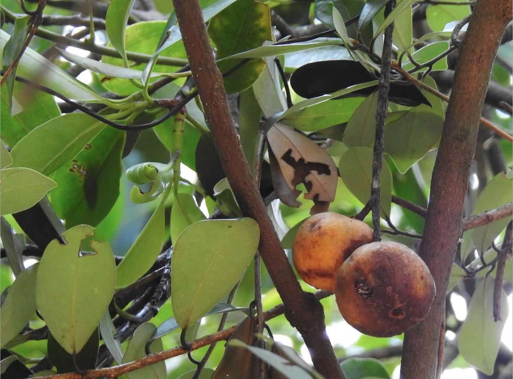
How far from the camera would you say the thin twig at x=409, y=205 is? 46.3cm
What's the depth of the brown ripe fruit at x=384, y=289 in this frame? 37.1cm
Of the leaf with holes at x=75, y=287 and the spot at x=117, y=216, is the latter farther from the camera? yes
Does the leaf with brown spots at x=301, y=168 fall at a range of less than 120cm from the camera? yes
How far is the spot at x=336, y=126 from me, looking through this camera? 52.4cm
